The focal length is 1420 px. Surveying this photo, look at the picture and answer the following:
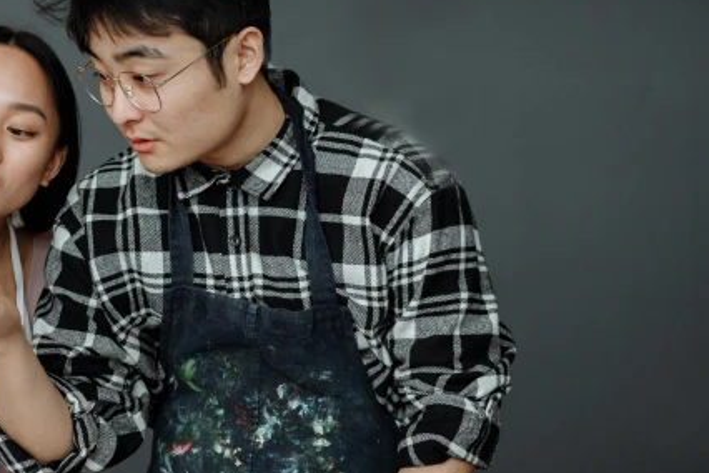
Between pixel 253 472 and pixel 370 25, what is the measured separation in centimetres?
210

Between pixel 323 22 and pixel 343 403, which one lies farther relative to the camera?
pixel 323 22

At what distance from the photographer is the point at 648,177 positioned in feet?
11.9

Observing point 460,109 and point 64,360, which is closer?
point 64,360

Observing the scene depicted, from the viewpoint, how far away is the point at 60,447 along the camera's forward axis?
1.63m

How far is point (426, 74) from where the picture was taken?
3.65m

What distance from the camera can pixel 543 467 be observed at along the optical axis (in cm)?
362

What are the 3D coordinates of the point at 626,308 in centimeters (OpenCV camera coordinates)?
(69, 18, 363)

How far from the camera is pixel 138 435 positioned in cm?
177

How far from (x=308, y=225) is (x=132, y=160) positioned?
0.87 ft

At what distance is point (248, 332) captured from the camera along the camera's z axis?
1.73m

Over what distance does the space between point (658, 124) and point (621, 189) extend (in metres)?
0.19

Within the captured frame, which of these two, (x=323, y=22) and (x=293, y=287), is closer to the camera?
(x=293, y=287)

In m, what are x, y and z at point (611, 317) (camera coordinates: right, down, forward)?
(0.65, 0.21, 3.63)

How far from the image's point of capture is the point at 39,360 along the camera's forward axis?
5.64 feet

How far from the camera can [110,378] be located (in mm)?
1766

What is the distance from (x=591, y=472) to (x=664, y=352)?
0.36m

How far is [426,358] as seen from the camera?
1660 millimetres

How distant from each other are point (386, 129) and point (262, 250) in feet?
0.73

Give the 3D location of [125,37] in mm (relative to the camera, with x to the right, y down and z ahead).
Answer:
(-257, -223, 1599)

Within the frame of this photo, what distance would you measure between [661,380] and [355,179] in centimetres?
210
